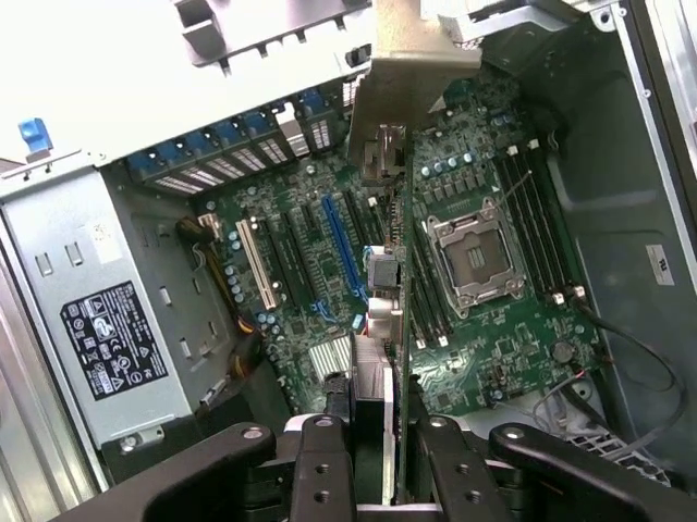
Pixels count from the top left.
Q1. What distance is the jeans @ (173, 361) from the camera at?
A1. I can't see the jeans here.

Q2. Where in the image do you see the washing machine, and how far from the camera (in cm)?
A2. This photo doesn't show any washing machine.

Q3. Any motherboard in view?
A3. yep

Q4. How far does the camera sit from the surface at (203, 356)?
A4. 31.4 cm or so.

